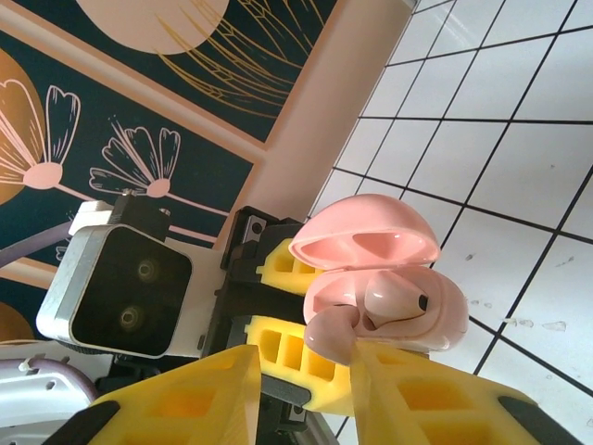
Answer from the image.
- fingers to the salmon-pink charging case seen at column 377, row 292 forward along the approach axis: 1.0 cm.
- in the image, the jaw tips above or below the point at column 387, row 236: Below.
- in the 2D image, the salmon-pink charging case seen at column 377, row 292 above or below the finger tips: Above.
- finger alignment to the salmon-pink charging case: Right by 1.9 cm, up by 1.4 cm.
